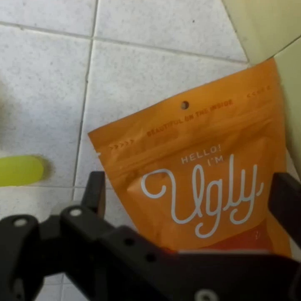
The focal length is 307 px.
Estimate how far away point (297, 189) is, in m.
0.136
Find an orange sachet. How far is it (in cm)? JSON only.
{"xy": [193, 137], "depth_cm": 21.8}
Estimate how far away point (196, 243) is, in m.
0.235
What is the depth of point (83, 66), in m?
0.190
